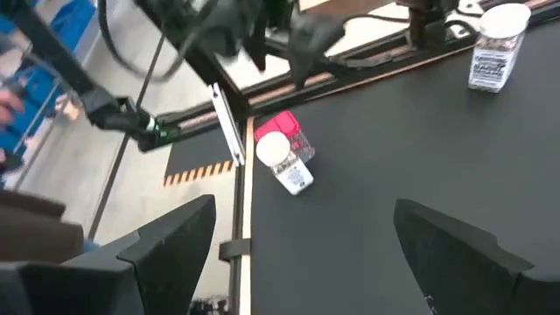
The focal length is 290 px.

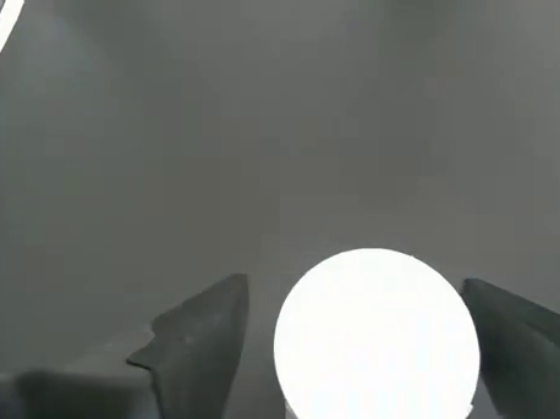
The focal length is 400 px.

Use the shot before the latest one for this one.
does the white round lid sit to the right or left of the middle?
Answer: Right
